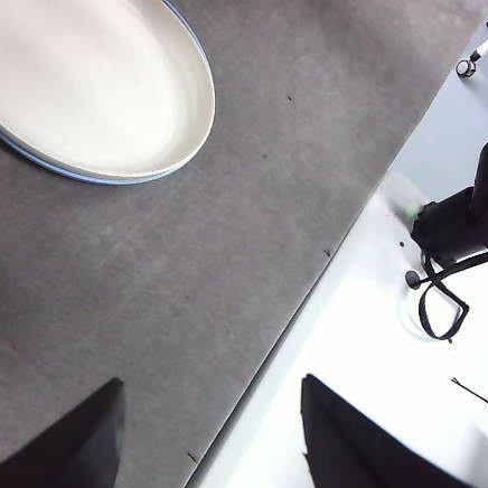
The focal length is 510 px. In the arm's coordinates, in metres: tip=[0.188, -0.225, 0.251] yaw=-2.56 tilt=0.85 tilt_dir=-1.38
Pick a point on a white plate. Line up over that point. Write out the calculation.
White plate: at (95, 86)
Where the gripper would land: (69, 452)
Gap right in the picture ≈ -0.013 m (as if seen from straight overhead; perspective puts the point's pixel right of the landing spot)
Gap up in the picture ≈ 0.272 m
Picture right, in the arm's axes = (cos(yaw), sin(yaw)) = (cos(-2.56), sin(-2.56)) = (-0.836, -0.549)
Picture up, in the arm's axes = (-sin(yaw), cos(yaw)) = (0.549, -0.836)
Move = gap right × picture right + gap up × picture up = -0.013 × (-0.836, -0.549) + 0.272 × (0.549, -0.836) = (0.160, -0.220) m
New position = tip + move = (0.188, -0.225) + (0.160, -0.220) = (0.348, -0.445) m
Length of the move = √(0.160² + (-0.220)²) = 0.272 m
Lined up to begin with (within 0.02 m)? 0.272 ≥ 0.02, so no
